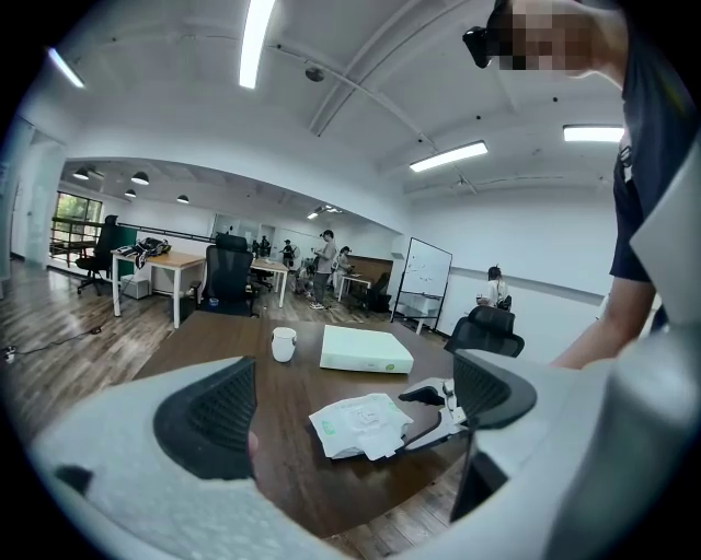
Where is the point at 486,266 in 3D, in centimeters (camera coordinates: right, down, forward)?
(242.9, -20.7, 257.5)

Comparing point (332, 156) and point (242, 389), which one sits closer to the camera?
point (242, 389)

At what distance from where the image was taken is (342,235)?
214.12 inches

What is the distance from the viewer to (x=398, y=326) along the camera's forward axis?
1111 millimetres

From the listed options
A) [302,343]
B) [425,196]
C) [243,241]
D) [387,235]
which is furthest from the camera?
[387,235]

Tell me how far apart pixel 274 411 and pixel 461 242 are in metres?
3.773

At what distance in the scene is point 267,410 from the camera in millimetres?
286

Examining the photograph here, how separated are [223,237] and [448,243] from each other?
12.837 feet

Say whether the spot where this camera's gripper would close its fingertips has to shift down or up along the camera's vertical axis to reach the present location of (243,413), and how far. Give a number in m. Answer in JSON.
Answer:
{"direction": "down", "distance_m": 0.038}

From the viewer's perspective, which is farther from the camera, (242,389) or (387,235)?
(387,235)

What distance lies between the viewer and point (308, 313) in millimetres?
3072

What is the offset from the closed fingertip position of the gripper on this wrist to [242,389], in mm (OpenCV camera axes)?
(-82, 21, -26)

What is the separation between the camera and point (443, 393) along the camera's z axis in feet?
0.830

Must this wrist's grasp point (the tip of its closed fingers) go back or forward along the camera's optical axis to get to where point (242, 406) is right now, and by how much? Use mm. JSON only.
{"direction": "back", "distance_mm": 30}

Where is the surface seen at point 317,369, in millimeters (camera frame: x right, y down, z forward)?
(-123, 299, 490)

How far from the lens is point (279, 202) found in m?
4.539

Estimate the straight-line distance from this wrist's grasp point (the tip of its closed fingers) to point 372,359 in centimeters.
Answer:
46.7

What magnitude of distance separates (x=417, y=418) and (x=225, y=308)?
1.729 metres

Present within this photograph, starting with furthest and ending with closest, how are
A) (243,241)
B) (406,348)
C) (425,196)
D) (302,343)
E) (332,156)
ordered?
(425,196) → (332,156) → (243,241) → (406,348) → (302,343)

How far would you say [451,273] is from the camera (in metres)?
3.221

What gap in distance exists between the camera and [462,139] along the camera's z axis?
1848 millimetres

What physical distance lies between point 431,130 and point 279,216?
14.527 feet

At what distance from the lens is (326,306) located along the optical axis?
3.766 m

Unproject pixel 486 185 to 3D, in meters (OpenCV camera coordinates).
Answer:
(2.526, -1.774, 2.423)

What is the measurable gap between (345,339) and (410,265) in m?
2.309

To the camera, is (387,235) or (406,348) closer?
(406,348)

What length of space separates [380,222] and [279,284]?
3.200 m
